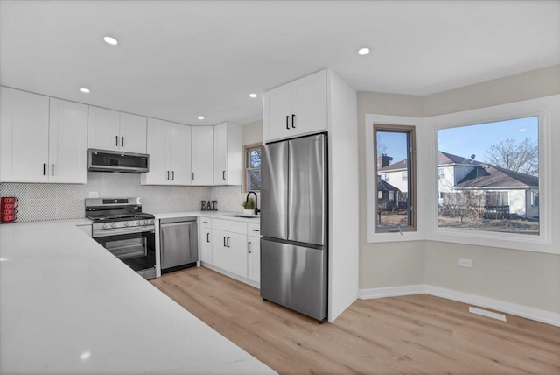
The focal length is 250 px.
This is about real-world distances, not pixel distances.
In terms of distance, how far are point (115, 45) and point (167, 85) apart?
2.56ft

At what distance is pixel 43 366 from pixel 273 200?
243cm

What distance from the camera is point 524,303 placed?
101 inches

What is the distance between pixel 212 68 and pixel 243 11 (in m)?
0.88

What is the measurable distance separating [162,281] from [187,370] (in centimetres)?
365

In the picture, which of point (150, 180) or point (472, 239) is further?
point (150, 180)

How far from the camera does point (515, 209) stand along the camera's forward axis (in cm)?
274

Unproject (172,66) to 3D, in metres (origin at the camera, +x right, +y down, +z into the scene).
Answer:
(-1.04, -1.18, 2.38)

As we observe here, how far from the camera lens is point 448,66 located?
2.45m

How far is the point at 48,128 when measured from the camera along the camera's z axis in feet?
9.98

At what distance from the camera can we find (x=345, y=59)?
2.29 meters

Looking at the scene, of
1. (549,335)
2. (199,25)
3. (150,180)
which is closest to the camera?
(199,25)

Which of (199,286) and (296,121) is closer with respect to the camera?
(296,121)

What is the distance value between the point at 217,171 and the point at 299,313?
9.11 feet

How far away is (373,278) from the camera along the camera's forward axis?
3066 mm

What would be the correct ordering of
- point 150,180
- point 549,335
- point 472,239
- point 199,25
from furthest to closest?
point 150,180 > point 472,239 > point 549,335 > point 199,25

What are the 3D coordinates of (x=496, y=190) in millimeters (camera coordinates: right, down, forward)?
(2522, 36, 2861)

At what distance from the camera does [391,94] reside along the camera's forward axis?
3.14 metres

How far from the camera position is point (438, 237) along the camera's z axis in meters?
3.11

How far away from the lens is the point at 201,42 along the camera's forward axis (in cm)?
202

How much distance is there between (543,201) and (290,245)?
8.73ft

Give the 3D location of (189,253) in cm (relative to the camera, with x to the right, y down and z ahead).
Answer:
(-150, 110, 408)

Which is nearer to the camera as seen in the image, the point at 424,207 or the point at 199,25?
the point at 199,25
